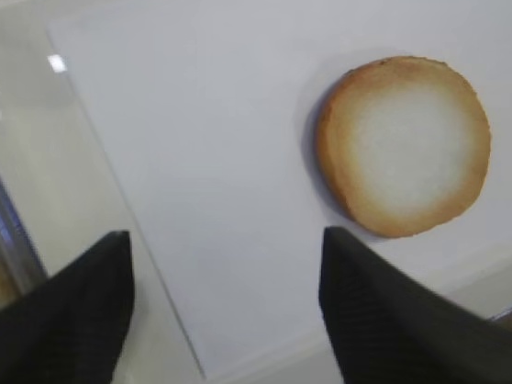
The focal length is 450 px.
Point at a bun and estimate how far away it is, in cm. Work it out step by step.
Location: (404, 136)
Endpoints: (370, 63), (438, 224)
Size in the image = sqrt((438 - 370)^2 + (224 - 63)^2) = 175 px
Physical size: about 9.8 cm
Distance from the camera = focal length * physical size / size in the image = 450 * 9.8 / 175 = 25.2 cm
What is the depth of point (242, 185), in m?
0.243
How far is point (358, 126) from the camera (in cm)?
24.6
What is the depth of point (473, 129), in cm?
25.8
